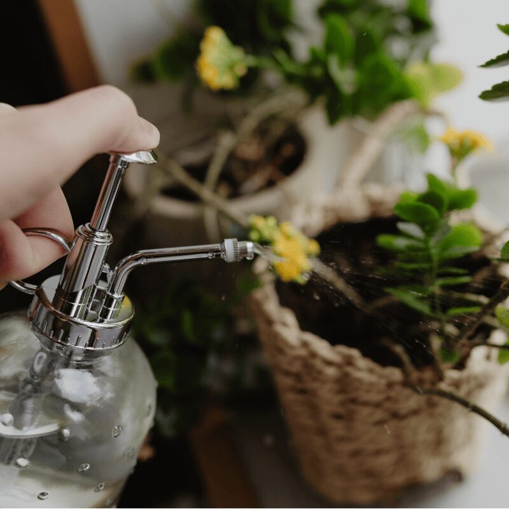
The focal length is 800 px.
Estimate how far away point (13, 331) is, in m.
0.365
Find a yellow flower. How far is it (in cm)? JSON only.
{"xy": [285, 247], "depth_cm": 42.3}
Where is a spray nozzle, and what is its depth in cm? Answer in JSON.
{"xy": [88, 267], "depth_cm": 33.8}
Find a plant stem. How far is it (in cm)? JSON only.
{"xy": [201, 190], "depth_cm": 58.2}
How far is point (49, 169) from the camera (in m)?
0.285
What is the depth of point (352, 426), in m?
0.451
